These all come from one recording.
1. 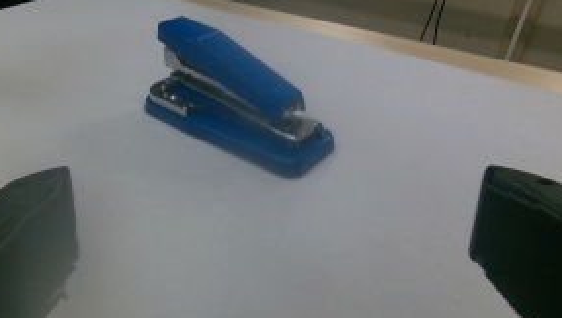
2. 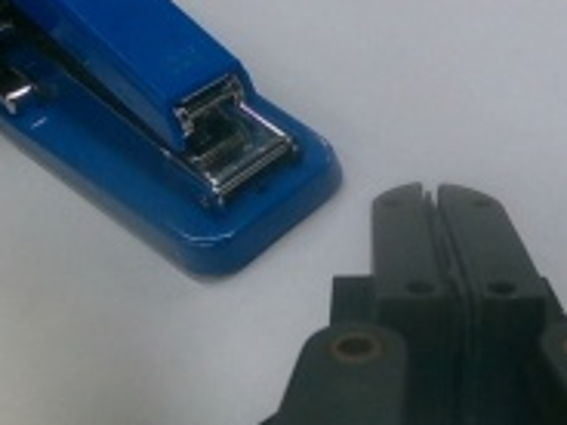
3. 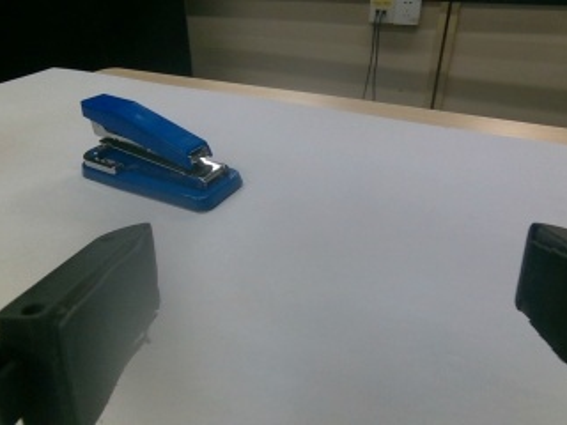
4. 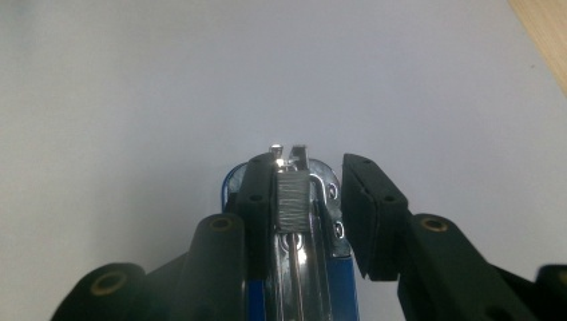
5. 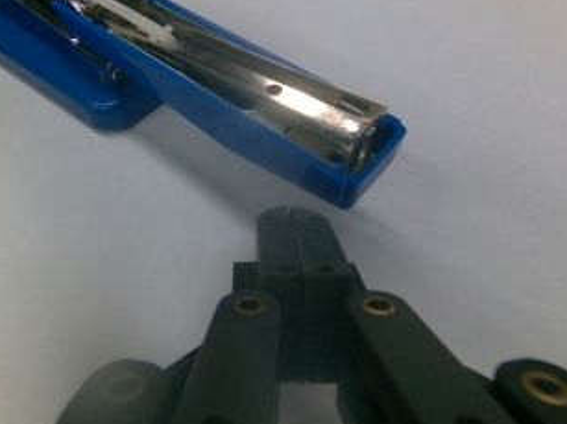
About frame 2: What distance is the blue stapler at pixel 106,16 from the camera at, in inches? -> It's 6.6 inches away.
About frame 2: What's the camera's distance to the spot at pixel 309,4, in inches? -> The camera is 9.6 inches from the spot at pixel 309,4.
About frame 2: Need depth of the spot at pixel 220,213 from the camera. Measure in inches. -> Close to 6.4 inches.
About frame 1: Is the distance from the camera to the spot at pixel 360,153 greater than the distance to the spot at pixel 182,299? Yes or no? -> yes
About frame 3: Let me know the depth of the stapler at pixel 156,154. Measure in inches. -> The depth is 11.3 inches.
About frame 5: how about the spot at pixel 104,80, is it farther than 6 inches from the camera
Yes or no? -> no
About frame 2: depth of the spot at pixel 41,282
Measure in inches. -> Estimated at 6.8 inches.
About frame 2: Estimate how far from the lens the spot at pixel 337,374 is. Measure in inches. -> Close to 2.5 inches.
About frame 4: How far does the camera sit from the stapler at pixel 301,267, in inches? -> That's 4.2 inches.
